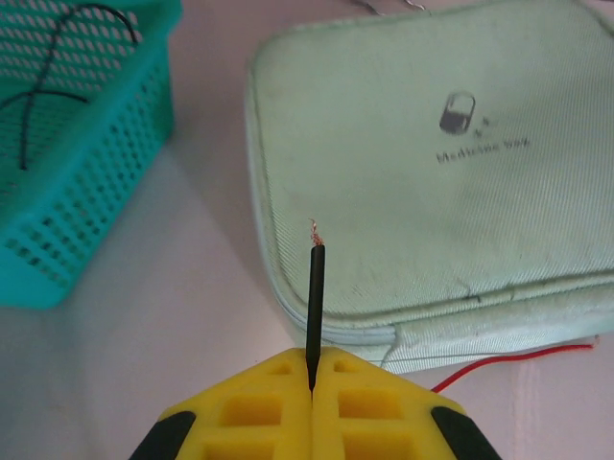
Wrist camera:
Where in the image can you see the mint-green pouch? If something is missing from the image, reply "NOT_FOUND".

(x=403, y=192)

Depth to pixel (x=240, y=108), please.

Maybe 36.0cm.

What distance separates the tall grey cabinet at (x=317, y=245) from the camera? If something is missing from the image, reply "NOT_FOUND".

NOT_FOUND

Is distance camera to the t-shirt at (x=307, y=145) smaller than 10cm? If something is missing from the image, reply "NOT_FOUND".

NOT_FOUND

